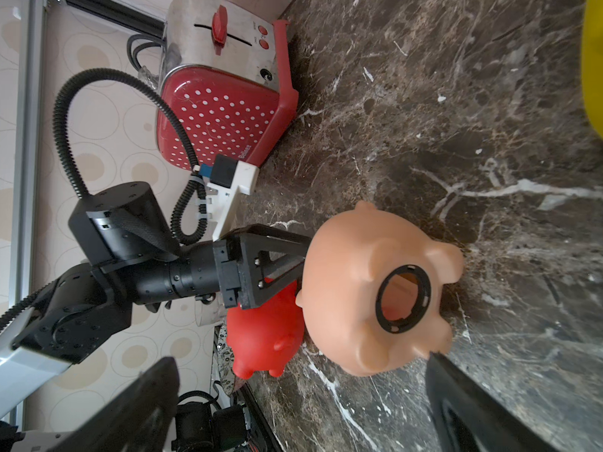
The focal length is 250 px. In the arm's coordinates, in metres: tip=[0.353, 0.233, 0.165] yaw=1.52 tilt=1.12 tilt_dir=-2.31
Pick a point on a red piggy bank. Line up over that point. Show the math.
Red piggy bank: at (266, 330)
Going straight down, the gripper lands at: (490, 322)
Gap right in the image ≈ -0.212 m
Gap up in the image ≈ -0.038 m
Image right, in the arm's axes = (cos(yaw), sin(yaw)) = (cos(1.52), sin(1.52)) = (0.051, 0.999)
Image up, in the arm's axes = (-sin(yaw), cos(yaw)) = (-0.999, 0.051)
Move = gap right × image right + gap up × image up = -0.212 × (0.051, 0.999) + (-0.038) × (-0.999, 0.051) = (0.027, -0.214) m
Target = tip + move = (0.353, 0.233) + (0.027, -0.214) = (0.380, 0.019) m
Length of the move = √(0.027² + (-0.214)²) = 0.216 m
Lined up before moving (within 0.02 m)? 0.216 ≥ 0.02, so no
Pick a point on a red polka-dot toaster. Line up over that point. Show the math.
Red polka-dot toaster: at (225, 87)
Going straight down, the gripper lands at: (490, 322)
Gap right in the image ≈ -0.240 m
Gap up in the image ≈ 0.260 m
Image right, in the arm's axes = (cos(yaw), sin(yaw)) = (cos(1.52), sin(1.52)) = (0.051, 0.999)
Image up, in the arm's axes = (-sin(yaw), cos(yaw)) = (-0.999, 0.051)
Move = gap right × image right + gap up × image up = -0.240 × (0.051, 0.999) + 0.260 × (-0.999, 0.051) = (-0.272, -0.227) m
Target = tip + move = (0.353, 0.233) + (-0.272, -0.227) = (0.081, 0.006) m
Length of the move = √((-0.272)² + (-0.227)²) = 0.354 m
Lined up before moving (within 0.02 m)? 0.354 ≥ 0.02, so no
